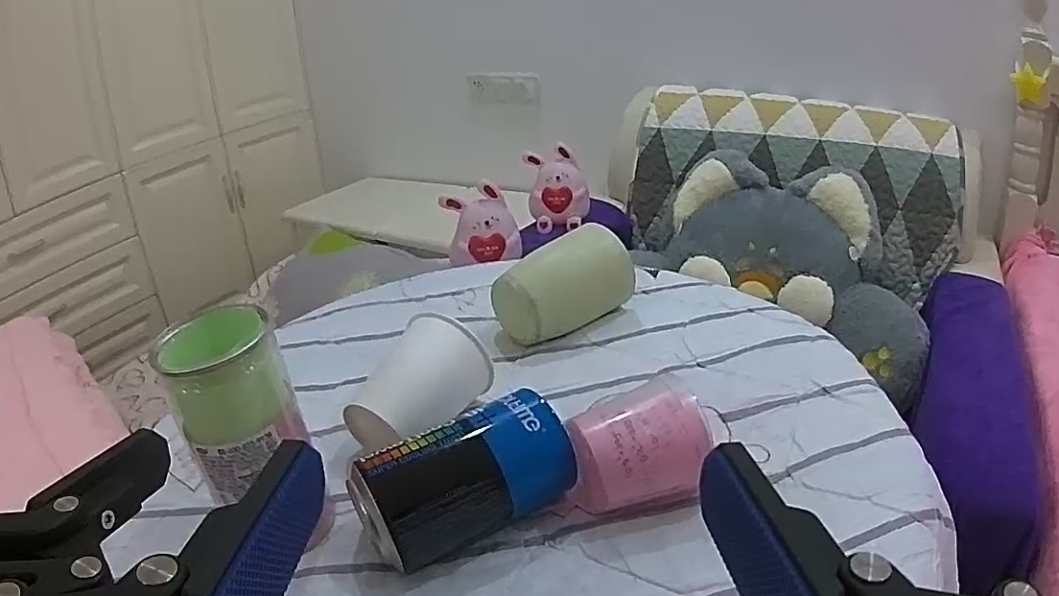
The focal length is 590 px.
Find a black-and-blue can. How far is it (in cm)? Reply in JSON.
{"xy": [442, 489], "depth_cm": 27.6}
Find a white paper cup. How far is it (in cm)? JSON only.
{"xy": [436, 369], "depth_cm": 37.1}
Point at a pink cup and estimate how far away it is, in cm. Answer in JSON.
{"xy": [645, 442], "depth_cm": 29.1}
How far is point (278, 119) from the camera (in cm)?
201.9
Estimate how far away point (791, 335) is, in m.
0.447
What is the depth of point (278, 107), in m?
2.011
